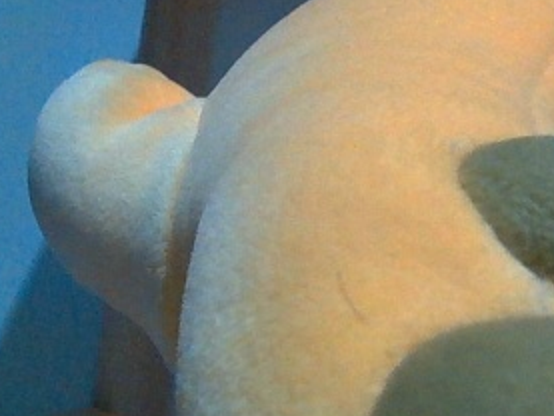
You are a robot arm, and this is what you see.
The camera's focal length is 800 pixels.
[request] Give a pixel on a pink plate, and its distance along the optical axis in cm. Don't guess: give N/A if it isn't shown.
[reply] N/A
